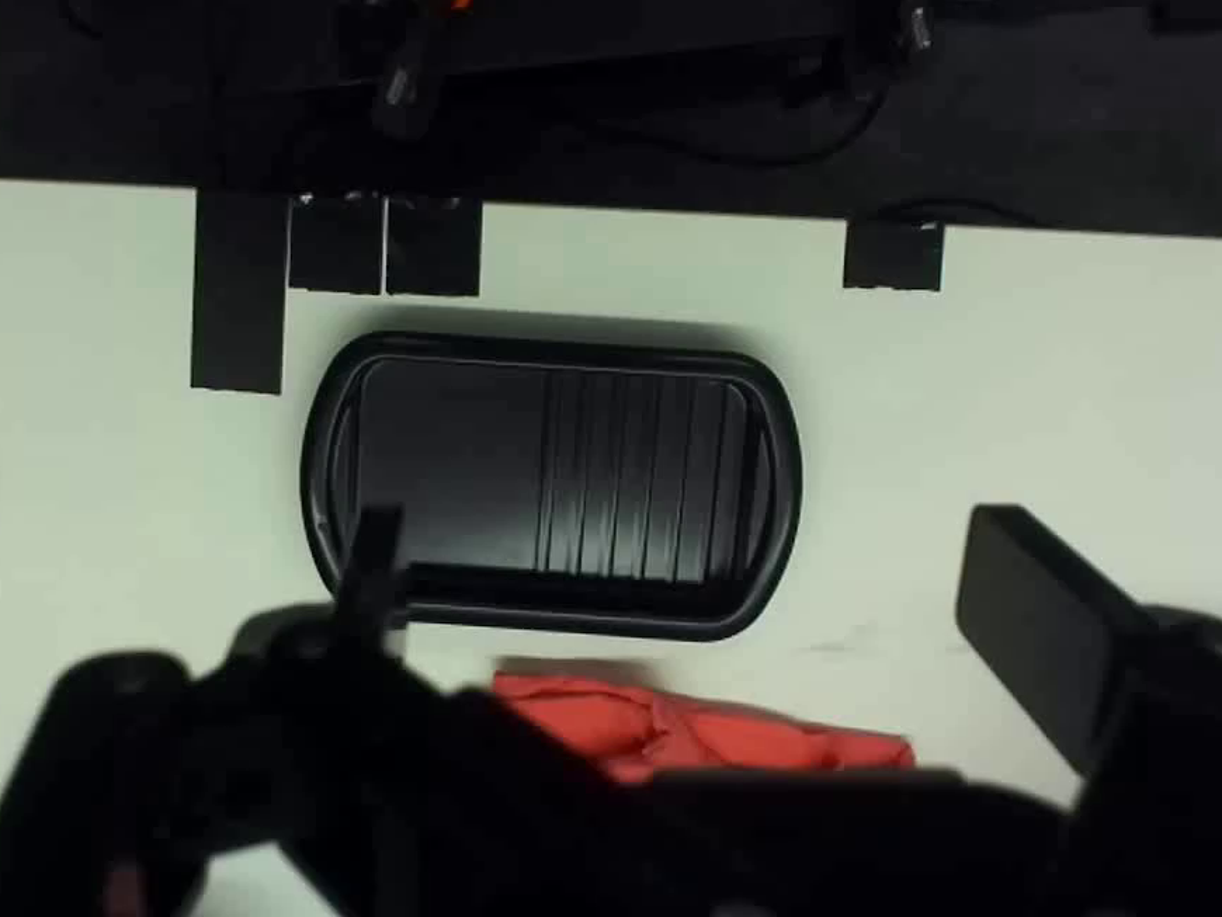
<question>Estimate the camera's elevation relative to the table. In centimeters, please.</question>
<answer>55.2 centimeters</answer>
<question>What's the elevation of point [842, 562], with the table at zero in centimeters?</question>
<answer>0.0 centimeters</answer>
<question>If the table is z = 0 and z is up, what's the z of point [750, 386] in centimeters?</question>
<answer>1.8 centimeters</answer>
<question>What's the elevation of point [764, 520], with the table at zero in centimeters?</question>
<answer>1.9 centimeters</answer>
